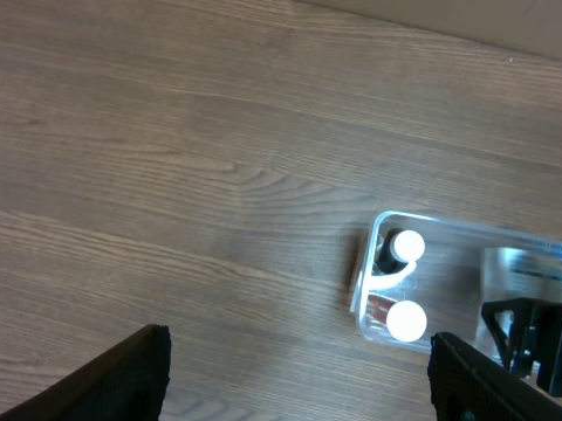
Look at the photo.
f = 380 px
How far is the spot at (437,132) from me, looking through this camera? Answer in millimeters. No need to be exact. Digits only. 505
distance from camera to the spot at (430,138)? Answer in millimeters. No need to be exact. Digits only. 503
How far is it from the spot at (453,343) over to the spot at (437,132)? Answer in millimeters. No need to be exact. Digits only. 477
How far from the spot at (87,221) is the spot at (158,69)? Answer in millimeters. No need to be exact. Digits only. 221
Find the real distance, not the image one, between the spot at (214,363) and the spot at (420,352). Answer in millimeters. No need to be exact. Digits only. 248
